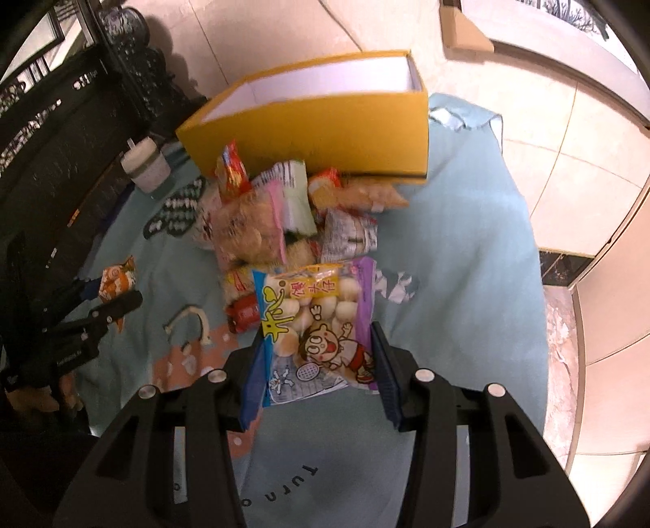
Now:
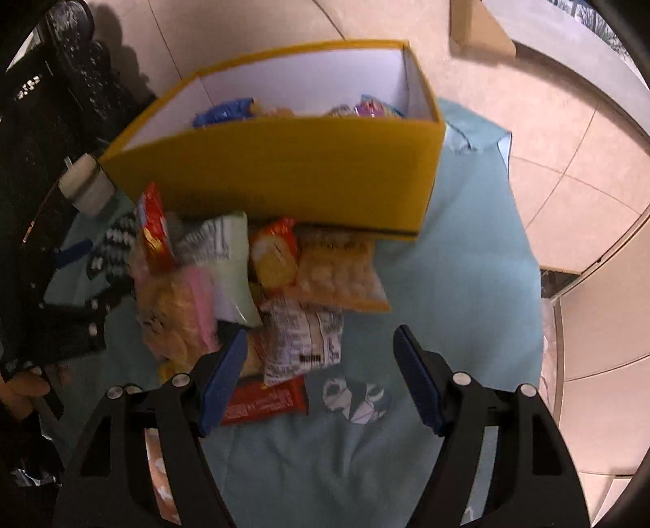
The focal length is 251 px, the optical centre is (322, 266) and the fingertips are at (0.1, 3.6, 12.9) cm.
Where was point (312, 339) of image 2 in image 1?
[356, 228]
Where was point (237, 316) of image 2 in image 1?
[298, 225]
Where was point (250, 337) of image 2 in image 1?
[307, 242]
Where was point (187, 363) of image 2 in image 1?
[259, 251]
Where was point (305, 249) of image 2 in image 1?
[346, 185]
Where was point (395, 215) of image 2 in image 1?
[406, 160]
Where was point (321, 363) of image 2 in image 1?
[363, 246]
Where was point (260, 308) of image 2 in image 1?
[316, 219]
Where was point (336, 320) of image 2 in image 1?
[372, 224]
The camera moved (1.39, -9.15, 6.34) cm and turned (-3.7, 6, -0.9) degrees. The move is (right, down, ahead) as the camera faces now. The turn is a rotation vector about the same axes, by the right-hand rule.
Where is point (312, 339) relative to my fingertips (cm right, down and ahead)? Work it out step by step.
Same point in image 1: (356, 228)
Lens distortion: small
With the camera's turn undone = (356, 228) rotated by (3.7, -6, 0.9) degrees = (330, 212)
Disparity in y = 212 − 339 = -127 px
Pixels from centre = 212 − 266 = -54 px
Depth = (focal length × move down − pixels from centre × move ahead) / disparity = (251 × (-9.15) − (-54) × 6.34) / (-127) = (-2296.65 − (-342.36)) / (-127) = -1954.29 / (-127) = 15.4 cm
Right of the camera = (x − centre x) × depth / focal length = (312 − 322) × 15.4 / 251 = -0.6 cm
Down from the camera = (y − centre y) × depth / focal length = (339 − 266) × 15.4 / 251 = 4.5 cm
From the fingertips = (right, down, depth) − fingertips = (-0.6, 4.5, 15.4) − (0.1, 3.6, 12.9) = (-0.7, 0.9, 2.5) cm
Between the fingers? no
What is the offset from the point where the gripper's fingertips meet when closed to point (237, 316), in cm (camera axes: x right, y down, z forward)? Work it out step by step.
Same point in image 1: (298, 225)
Lens distortion: small
With the camera's turn undone = (298, 225) rotated by (3.7, -6, 0.9) degrees = (271, 207)
Disparity in y = 207 − 316 = -109 px
Pixels from centre = 207 − 266 = -59 px
Depth = (focal length × move down − pixels from centre × move ahead) / disparity = (251 × (-9.15) − (-59) × 6.34) / (-109) = (-2296.65 − (-374.06)) / (-109) = -1922.59 / (-109) = 17.6 cm
Right of the camera ≈ -6.4 cm
Down from the camera ≈ 3.7 cm
From the fingertips = (right, down, depth) − fingertips = (-6.4, 3.7, 17.6) − (0.1, 3.6, 12.9) = (-6.5, 0.1, 4.7) cm
Between the fingers? no
